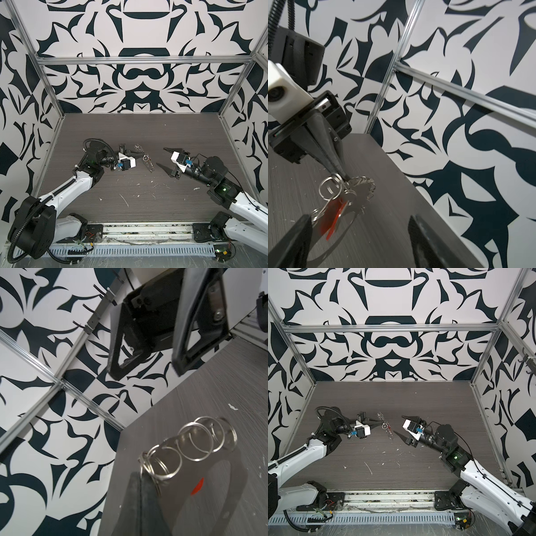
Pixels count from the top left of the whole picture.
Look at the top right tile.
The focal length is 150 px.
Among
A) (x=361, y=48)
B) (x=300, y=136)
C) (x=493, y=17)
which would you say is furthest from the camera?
(x=361, y=48)

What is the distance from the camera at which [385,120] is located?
0.89 m

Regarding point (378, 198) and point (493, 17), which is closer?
point (378, 198)

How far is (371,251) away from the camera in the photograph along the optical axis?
1.214 feet

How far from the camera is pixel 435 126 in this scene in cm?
70.7

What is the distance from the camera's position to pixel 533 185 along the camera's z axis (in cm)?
52.5

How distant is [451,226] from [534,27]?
0.64 meters

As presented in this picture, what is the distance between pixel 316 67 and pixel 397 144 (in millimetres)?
644

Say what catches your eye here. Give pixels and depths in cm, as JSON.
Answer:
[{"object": "keys", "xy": [362, 184], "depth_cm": 15.9}, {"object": "red tag", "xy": [333, 215], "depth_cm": 13.8}]

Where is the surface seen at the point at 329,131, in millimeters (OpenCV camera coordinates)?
(-89, -3, 168)

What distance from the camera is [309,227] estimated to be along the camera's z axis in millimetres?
77

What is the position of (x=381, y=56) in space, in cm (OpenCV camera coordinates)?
(-11.0, -38.3, 78.7)

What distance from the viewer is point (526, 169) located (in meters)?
0.54

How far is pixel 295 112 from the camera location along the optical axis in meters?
0.17

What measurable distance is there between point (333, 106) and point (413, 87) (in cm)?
63.3

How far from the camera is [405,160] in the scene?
31.06 inches

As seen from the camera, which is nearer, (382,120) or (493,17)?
(493,17)

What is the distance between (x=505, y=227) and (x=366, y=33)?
2.787ft
